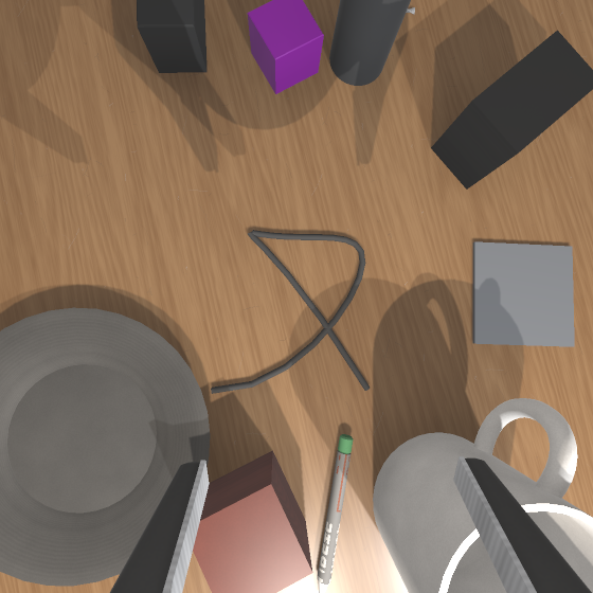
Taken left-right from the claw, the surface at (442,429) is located eight centimetres right.
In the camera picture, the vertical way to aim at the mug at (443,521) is down.
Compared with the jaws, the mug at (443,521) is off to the right.
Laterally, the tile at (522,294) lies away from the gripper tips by fourteen centimetres right.
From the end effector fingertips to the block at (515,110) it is twenty centimetres.
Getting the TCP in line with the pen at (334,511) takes one centimetre right and twelve centimetres down.
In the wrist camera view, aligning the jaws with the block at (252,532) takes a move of three centimetres left and nine centimetres down.
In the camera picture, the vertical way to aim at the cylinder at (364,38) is up.
